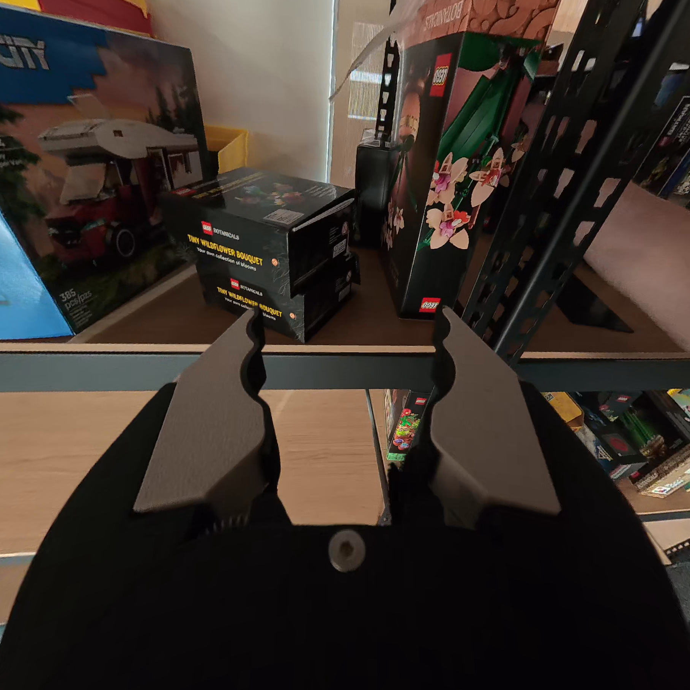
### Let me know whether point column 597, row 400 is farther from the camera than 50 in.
no

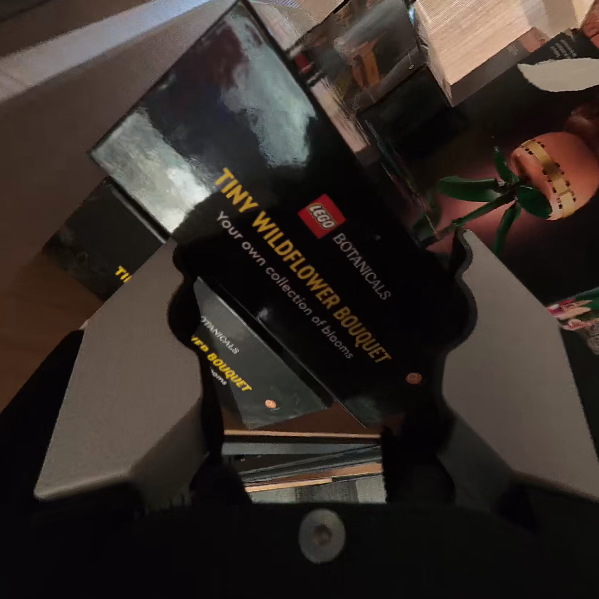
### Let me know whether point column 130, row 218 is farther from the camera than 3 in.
yes

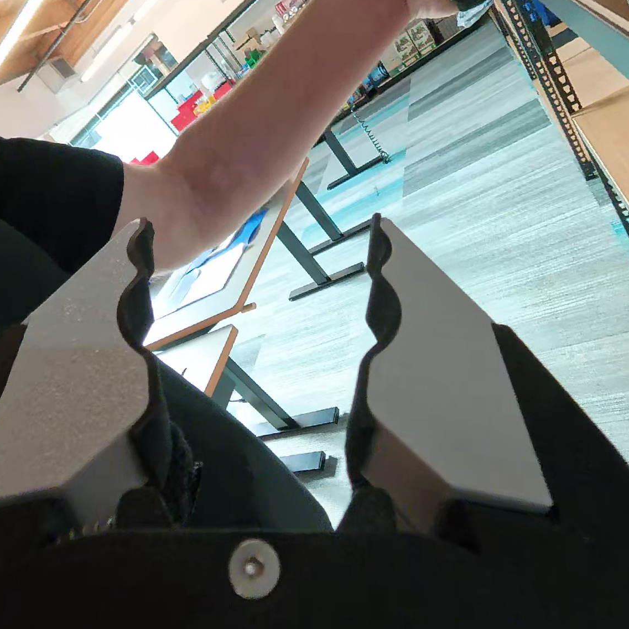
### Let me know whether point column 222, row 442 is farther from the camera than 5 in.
yes

